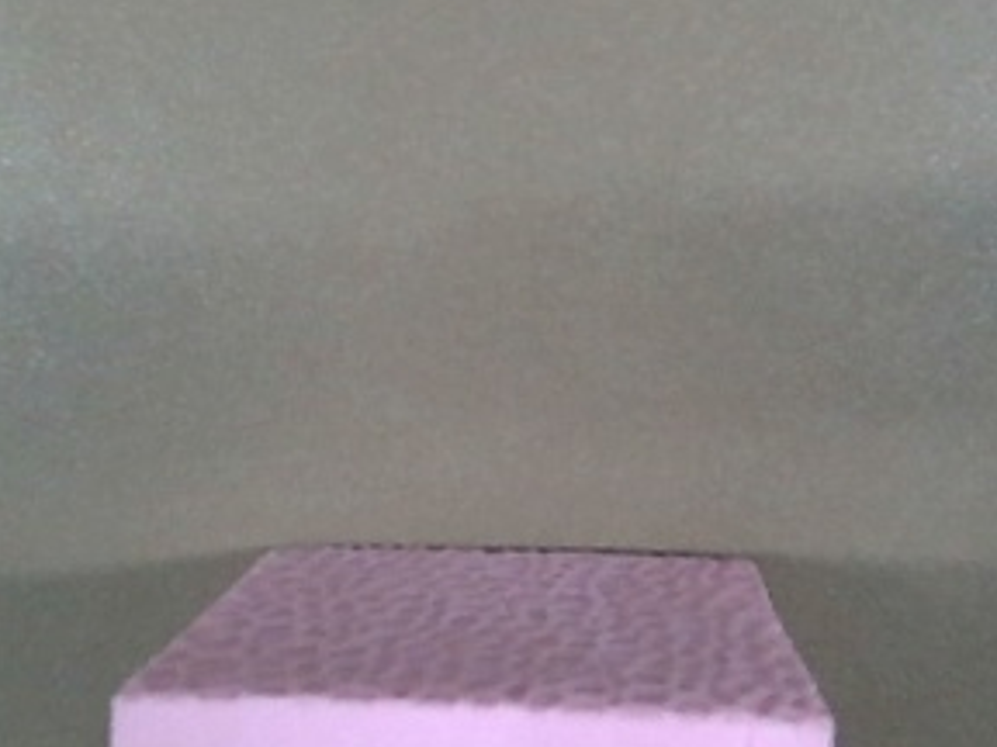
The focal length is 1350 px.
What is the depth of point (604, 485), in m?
0.168
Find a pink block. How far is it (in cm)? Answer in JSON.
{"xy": [472, 724], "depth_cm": 10.8}
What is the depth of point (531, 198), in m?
0.167
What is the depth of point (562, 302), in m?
0.168
